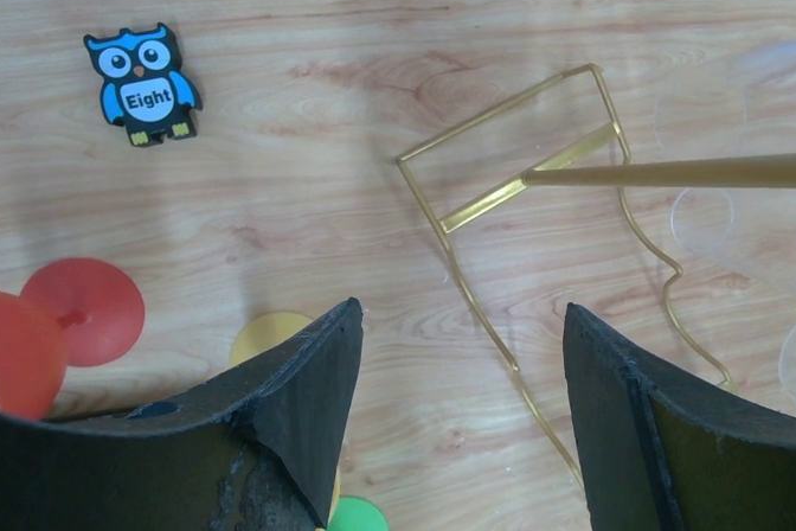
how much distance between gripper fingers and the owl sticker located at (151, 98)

28.4 cm

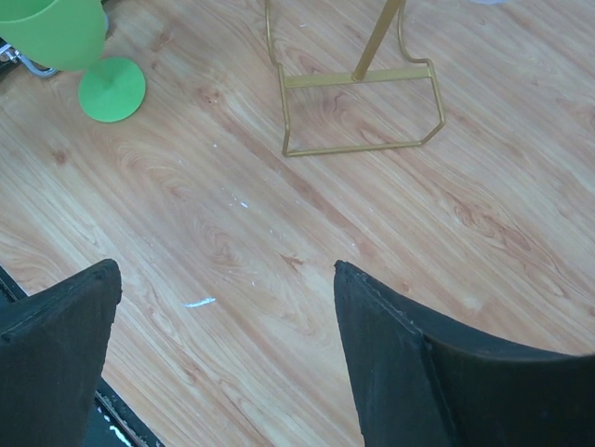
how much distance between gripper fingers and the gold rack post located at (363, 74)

29.9 cm

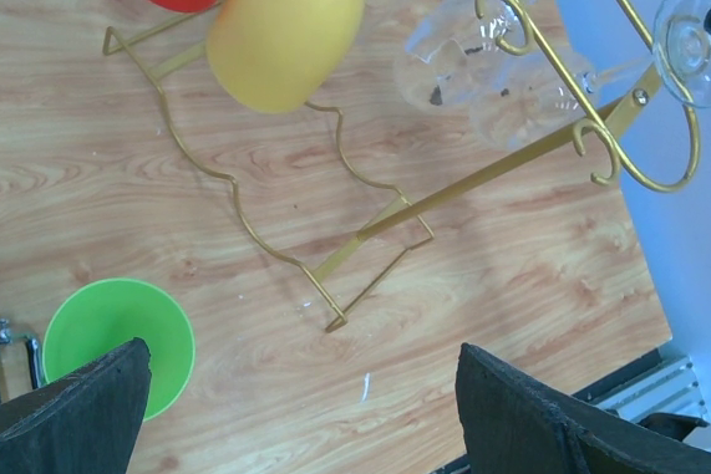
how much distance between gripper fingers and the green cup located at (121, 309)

20.5 cm

